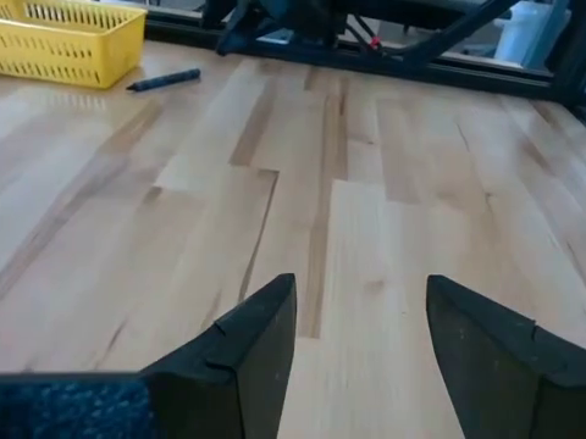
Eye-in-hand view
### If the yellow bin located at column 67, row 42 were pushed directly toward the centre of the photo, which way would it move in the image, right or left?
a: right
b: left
a

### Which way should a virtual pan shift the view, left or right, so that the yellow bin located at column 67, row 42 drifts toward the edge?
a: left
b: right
b

